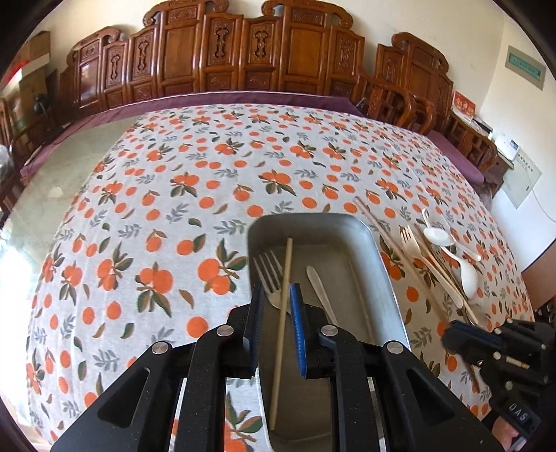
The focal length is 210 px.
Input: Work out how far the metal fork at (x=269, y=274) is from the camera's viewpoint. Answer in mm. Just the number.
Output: 207
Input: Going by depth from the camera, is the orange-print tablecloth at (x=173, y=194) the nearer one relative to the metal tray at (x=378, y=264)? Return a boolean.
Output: false
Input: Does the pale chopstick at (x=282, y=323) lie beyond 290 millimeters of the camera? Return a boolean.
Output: false
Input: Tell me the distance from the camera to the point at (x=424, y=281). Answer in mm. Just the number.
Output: 234
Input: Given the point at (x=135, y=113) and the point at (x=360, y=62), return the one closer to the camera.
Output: point at (x=135, y=113)
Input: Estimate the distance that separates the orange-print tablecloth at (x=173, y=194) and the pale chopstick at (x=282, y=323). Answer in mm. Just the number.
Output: 229
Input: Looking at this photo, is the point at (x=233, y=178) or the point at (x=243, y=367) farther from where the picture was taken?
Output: point at (x=233, y=178)
